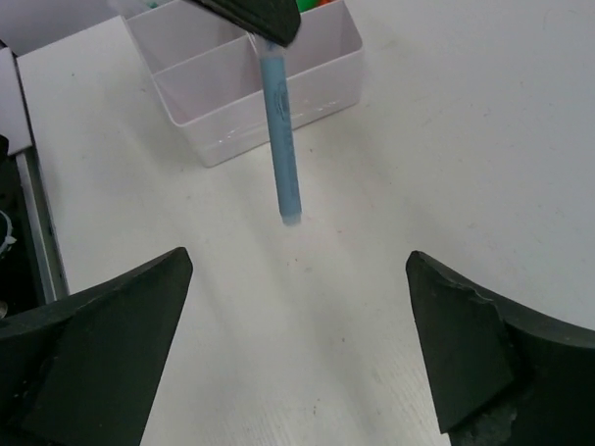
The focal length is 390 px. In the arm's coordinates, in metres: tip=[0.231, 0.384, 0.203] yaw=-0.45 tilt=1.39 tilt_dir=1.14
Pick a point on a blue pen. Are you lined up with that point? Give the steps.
Blue pen: pixel (269, 52)
Where the gripper would land if lowered vertically: (328, 346)
Offset right in the picture ≈ -0.011 m
Offset up in the picture ≈ 0.083 m
Picture right, in the arm's axes = (cos(yaw), sin(yaw)) = (cos(-0.45), sin(-0.45)) = (0.900, -0.435)
Picture up, in the arm's axes = (-sin(yaw), cos(yaw)) = (0.435, 0.900)
Move = offset right × picture right + offset up × picture up = -0.011 × (0.900, -0.435) + 0.083 × (0.435, 0.900) = (0.026, 0.079) m
Goal = tip + move = (0.231, 0.384) + (0.026, 0.079) = (0.257, 0.463) m
Distance to move = √(0.026² + 0.079²) = 0.083 m
Lined up (within 0.02 m)? 0.083 ≥ 0.02, so no
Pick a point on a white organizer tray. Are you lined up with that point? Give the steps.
White organizer tray: pixel (199, 57)
Where the gripper would land if lowered vertically: (328, 346)
Offset right in the picture ≈ -0.108 m
Offset up in the picture ≈ 0.230 m
Picture right, in the arm's axes = (cos(yaw), sin(yaw)) = (cos(-0.45), sin(-0.45)) = (0.900, -0.435)
Picture up, in the arm's axes = (-sin(yaw), cos(yaw)) = (0.435, 0.900)
Move = offset right × picture right + offset up × picture up = -0.108 × (0.900, -0.435) + 0.230 × (0.435, 0.900) = (0.003, 0.254) m
Goal = tip + move = (0.231, 0.384) + (0.003, 0.254) = (0.234, 0.638) m
Distance to move = √(0.003² + 0.254²) = 0.254 m
Lined up (within 0.02 m)? 0.254 ≥ 0.02, so no
